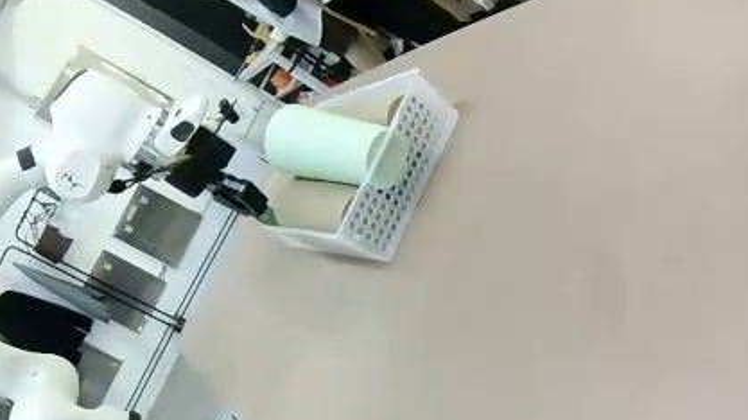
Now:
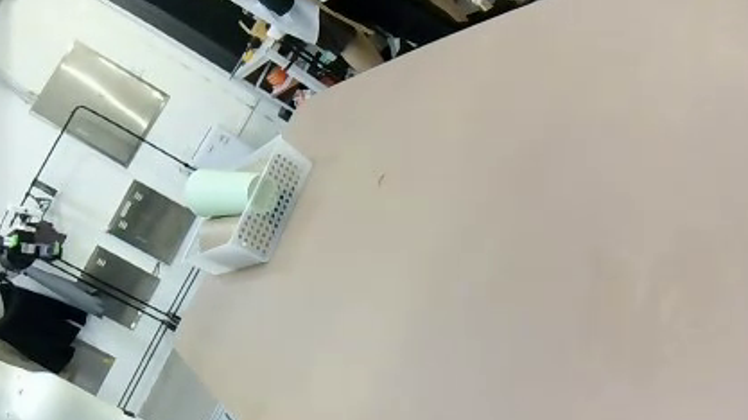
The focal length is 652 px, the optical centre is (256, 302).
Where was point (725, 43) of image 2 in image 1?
[722, 36]
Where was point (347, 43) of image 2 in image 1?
[349, 45]
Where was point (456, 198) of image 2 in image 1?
[457, 196]
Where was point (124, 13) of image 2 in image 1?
[127, 17]
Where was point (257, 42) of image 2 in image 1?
[260, 44]
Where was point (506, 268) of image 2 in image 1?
[506, 264]
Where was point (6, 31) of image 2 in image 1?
[9, 36]
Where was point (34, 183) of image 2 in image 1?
[40, 189]
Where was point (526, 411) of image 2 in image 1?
[527, 407]
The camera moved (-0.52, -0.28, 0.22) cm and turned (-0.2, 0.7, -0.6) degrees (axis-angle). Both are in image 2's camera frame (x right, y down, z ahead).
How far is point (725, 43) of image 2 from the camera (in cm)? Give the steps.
Same point in image 1: (722, 36)
Lens distortion: too large to triangulate
Estimated depth ≈ 36.7 cm
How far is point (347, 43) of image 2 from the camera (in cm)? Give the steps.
Same point in image 1: (349, 45)
Lens distortion: too large to triangulate
Estimated depth ≈ 258.9 cm
